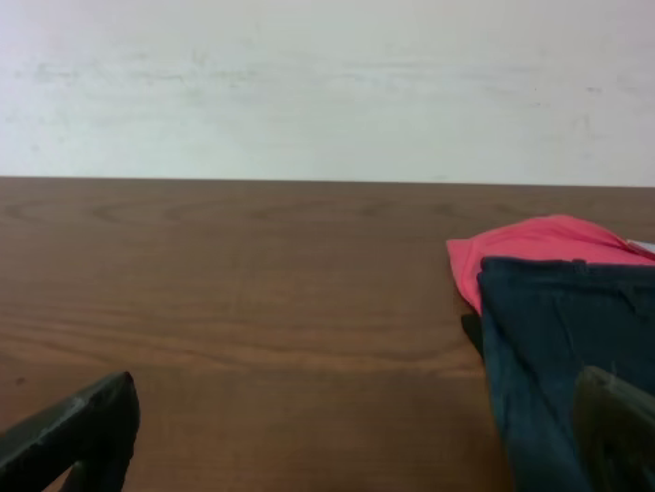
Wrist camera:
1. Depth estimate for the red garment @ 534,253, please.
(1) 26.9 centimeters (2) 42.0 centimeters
(2)
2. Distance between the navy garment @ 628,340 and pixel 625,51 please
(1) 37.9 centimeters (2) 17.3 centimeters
(1)
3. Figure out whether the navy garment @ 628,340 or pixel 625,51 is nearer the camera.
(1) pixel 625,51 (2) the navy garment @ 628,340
(2)
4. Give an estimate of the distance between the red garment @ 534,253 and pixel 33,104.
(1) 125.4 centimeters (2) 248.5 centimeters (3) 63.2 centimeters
(3)
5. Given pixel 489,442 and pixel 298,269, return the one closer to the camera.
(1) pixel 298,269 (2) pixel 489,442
(2)
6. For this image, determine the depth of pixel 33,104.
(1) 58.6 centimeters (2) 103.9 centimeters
(1)
